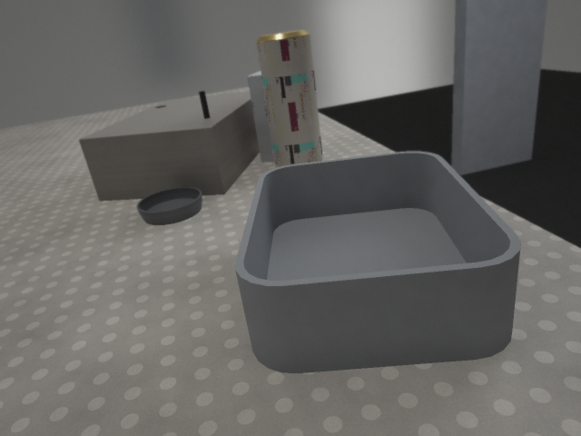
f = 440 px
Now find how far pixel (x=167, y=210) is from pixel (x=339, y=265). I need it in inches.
about 6.7 inches
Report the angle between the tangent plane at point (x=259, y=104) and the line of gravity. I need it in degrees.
about 0 deg
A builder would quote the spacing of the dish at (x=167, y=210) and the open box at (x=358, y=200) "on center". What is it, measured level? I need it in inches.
about 8.0 inches
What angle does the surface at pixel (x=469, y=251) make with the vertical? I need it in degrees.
about 0 deg
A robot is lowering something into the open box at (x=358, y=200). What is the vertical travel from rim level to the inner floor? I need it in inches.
about 1.7 inches
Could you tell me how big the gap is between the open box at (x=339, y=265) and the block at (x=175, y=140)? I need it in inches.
about 4.1 inches
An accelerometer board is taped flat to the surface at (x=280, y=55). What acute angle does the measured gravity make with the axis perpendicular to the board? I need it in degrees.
about 90 deg
